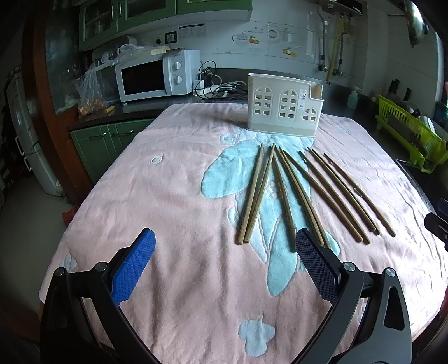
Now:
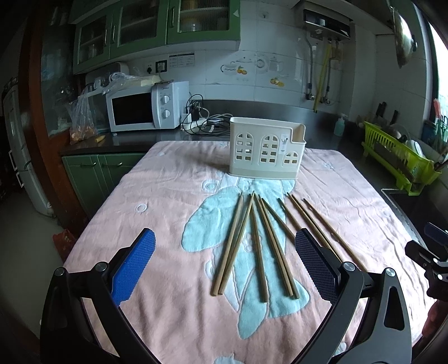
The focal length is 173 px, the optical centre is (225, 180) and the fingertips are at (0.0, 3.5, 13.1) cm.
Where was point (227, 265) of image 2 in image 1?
[252, 212]
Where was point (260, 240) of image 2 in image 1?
[284, 187]
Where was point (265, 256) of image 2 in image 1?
[291, 203]
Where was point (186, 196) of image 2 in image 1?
[205, 147]
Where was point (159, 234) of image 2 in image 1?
[176, 183]
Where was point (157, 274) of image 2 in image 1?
[173, 224]
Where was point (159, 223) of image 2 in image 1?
[176, 173]
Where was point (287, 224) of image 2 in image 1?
[310, 175]
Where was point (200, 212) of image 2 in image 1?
[219, 161]
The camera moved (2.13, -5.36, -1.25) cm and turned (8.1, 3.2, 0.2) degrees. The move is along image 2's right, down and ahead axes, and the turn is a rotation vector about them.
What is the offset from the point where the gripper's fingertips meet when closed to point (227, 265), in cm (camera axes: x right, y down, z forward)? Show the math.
Same point in image 1: (252, 212)
Lens distortion: too large to triangulate
Depth ≈ 24.1 cm
Right of the camera ≈ 0.3 cm
Down from the camera ≈ 12.8 cm
From the fingertips = (right, down, depth) − fingertips = (0.3, 12.8, 24.1) − (0.0, 3.5, 13.1) = (0.3, 9.3, 11.0) cm
Is that point where the fingertips would close? no
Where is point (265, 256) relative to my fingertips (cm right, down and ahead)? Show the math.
Same point in image 1: (291, 203)
Lens distortion: too large to triangulate
Depth ≈ 25.6 cm
Right of the camera ≈ 6.4 cm
Down from the camera ≈ 12.3 cm
From the fingertips = (right, down, depth) − fingertips = (6.4, 12.3, 25.6) − (0.0, 3.5, 13.1) = (6.4, 8.8, 12.5) cm
Is that point where the fingertips would close? no
